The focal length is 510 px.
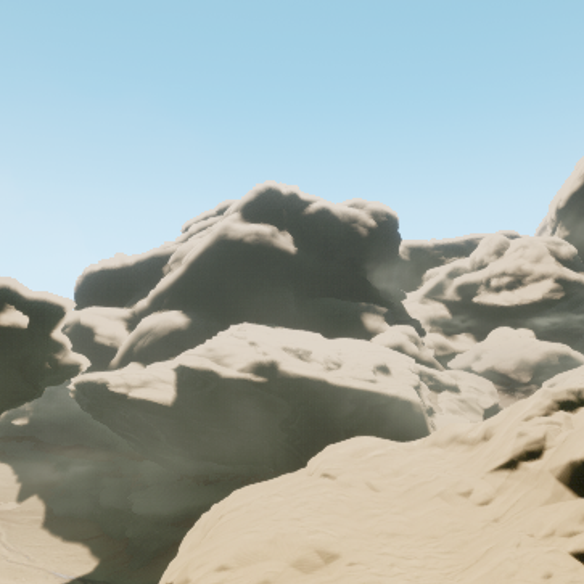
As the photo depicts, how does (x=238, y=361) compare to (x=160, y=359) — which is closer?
(x=238, y=361)

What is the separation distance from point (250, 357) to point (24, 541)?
1089 inches

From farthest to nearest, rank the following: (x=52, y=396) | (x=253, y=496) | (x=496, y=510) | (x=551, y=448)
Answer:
(x=52, y=396)
(x=253, y=496)
(x=551, y=448)
(x=496, y=510)

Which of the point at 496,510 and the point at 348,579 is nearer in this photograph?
the point at 348,579

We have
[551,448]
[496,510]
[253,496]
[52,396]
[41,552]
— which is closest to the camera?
[496,510]

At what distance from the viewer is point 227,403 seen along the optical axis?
153 ft

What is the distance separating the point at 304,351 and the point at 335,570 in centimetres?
3948

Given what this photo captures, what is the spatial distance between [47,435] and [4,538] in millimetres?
19024

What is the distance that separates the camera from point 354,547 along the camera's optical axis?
14584mm

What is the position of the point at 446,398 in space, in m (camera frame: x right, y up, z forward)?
(18.21, -12.87, 59.29)

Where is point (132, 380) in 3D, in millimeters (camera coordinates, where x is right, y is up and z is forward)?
(-14191, -8217, 45640)

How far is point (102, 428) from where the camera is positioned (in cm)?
6338

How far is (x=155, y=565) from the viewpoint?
4409 centimetres

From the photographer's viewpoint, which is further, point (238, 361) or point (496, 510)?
point (238, 361)

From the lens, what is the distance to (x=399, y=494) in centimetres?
1800

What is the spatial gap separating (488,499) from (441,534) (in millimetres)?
2491

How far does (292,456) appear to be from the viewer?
47756mm

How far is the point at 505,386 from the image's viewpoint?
7462cm

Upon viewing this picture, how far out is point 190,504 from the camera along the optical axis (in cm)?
4663

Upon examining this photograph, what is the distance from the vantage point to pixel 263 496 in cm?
1855

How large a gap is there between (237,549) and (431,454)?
9.66 m

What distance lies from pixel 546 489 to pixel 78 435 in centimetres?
6159

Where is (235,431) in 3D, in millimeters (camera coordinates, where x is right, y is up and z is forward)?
(-5258, -13434, 47315)
